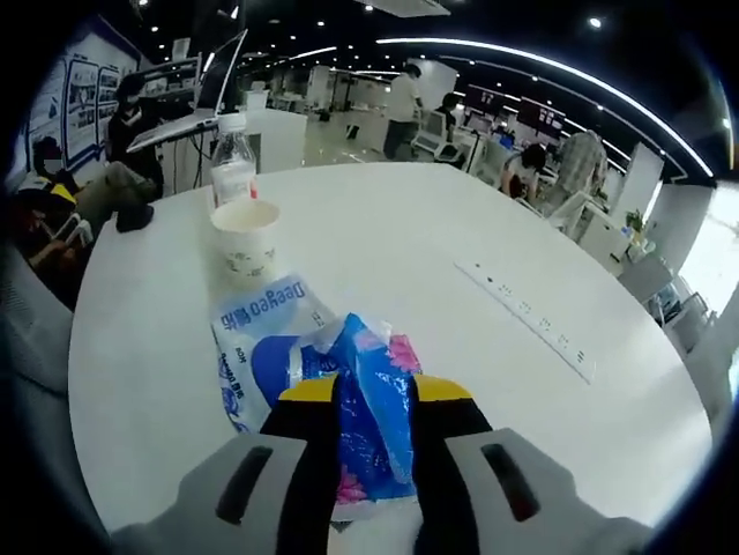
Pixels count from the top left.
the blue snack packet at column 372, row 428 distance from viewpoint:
117 mm
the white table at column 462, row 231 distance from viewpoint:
451 mm
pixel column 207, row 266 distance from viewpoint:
260 mm
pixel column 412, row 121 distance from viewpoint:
2909 mm
